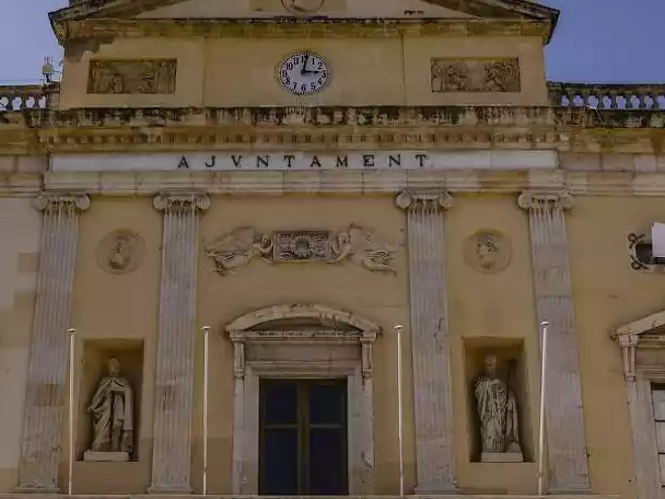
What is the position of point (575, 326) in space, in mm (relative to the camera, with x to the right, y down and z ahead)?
(3357, 1062, 20531)

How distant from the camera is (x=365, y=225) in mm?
21103

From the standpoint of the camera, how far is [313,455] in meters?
20.0

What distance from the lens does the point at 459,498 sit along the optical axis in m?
18.8

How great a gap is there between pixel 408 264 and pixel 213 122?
353 centimetres

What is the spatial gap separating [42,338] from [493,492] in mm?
6496

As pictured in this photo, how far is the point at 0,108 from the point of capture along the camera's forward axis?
22067 millimetres

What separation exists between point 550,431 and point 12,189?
8421 mm

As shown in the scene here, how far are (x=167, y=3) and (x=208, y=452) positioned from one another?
281 inches

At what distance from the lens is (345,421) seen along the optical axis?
20.1m

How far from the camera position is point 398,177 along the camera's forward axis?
70.0 ft

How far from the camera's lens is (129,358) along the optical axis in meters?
20.7

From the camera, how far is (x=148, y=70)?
2224 centimetres

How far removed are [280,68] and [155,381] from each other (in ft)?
17.4

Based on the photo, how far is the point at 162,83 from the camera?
2215 centimetres

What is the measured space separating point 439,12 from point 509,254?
412 centimetres

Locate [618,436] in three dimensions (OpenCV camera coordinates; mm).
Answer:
(3821, 2490, 19947)

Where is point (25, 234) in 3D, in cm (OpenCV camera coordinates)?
(-442, -21, 2116)
